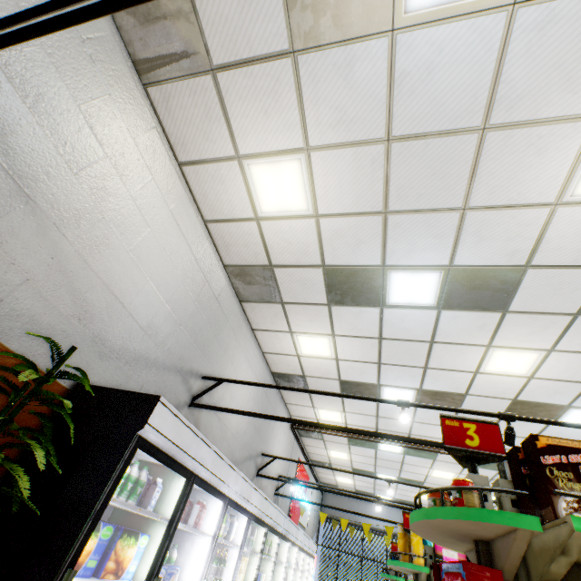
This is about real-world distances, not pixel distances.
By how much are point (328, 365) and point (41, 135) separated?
5.94 m

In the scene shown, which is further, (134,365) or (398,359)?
(398,359)

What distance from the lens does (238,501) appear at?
3.83 metres

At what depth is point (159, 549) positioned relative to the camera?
2.42 m

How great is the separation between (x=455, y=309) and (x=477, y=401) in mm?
3096

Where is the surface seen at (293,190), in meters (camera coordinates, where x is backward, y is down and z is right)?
(-3.76, -1.30, 0.04)

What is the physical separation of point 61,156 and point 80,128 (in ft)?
1.18

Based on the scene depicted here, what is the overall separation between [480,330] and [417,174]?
3.01 meters

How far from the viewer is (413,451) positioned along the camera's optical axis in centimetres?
912

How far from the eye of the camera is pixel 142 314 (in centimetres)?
336

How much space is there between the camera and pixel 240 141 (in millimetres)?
3471

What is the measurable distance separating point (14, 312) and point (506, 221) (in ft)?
16.0

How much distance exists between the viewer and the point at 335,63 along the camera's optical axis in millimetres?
2748

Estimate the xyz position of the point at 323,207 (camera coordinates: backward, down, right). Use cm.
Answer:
(-384, -110, 44)

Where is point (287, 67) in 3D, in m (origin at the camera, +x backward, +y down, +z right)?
(-2.86, -2.19, -0.03)

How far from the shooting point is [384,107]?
2910 mm

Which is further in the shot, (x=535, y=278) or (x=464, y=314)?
(x=464, y=314)

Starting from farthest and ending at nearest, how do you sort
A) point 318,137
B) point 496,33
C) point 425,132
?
1. point 318,137
2. point 425,132
3. point 496,33

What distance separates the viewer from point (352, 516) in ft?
48.7

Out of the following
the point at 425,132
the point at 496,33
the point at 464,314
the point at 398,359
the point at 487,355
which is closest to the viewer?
the point at 496,33

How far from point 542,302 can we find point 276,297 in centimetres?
403

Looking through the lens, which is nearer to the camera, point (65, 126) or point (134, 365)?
point (65, 126)

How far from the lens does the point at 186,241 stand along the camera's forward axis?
4.09 meters
